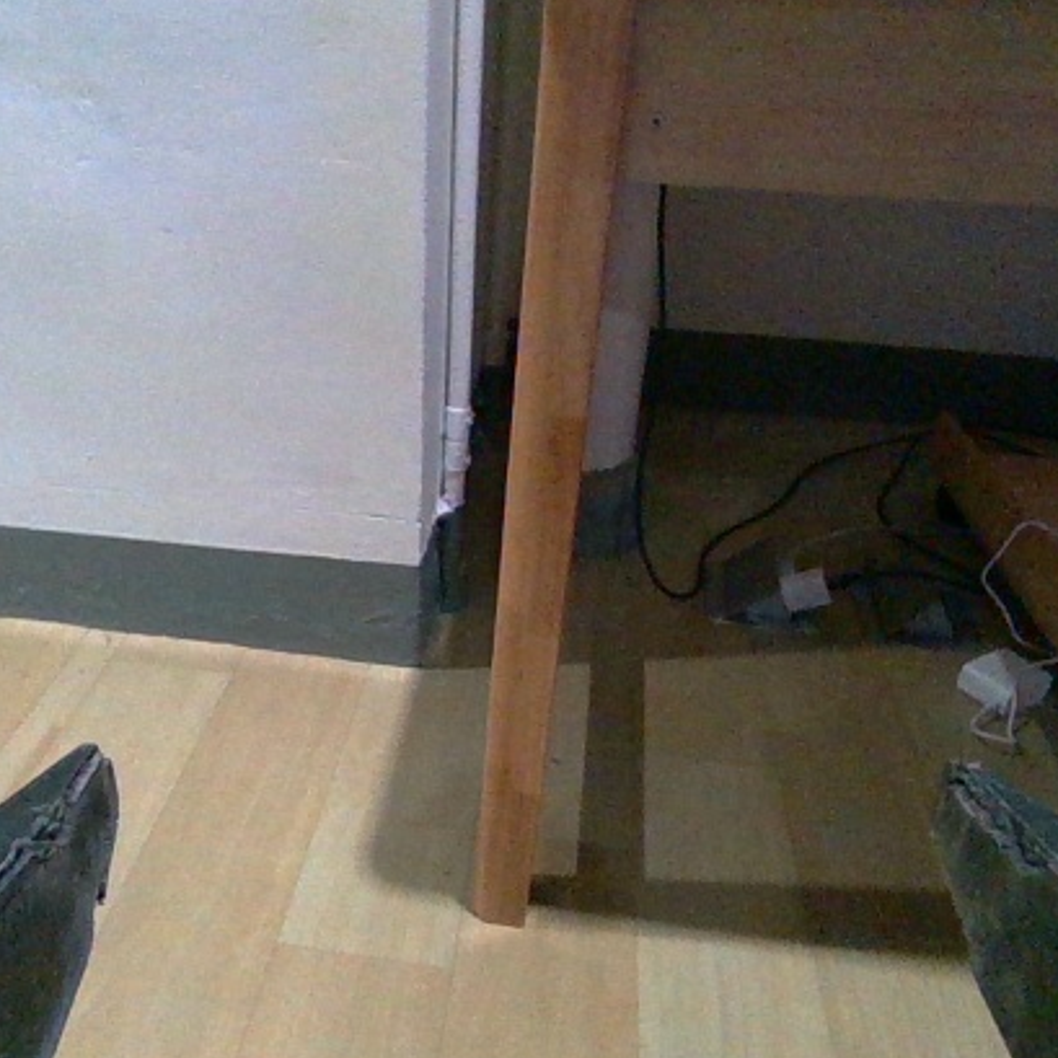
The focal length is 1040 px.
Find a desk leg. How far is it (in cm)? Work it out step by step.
Location: (549, 407)
Edge pixels: (511, 427), (586, 434)
Size in the image = √((586 - 511)² + (434 - 427)²) = 75 px
Actual size ≈ 3.7 cm
Distance from the camera = focal length × actual size / size in the image = 1040 × 3.7 / 75 = 51.3 cm
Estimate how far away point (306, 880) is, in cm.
76.2
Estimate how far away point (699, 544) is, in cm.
117.5
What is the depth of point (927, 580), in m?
1.121
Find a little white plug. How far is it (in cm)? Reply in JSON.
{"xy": [1002, 681], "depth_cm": 94.4}
